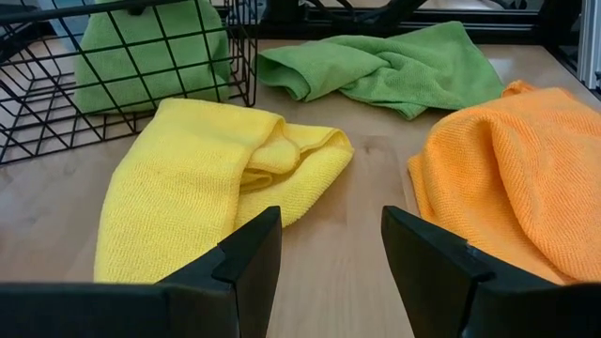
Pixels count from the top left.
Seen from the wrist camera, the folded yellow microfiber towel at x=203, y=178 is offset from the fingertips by 7.7 cm left.
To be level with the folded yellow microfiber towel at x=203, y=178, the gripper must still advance 9.3 cm.
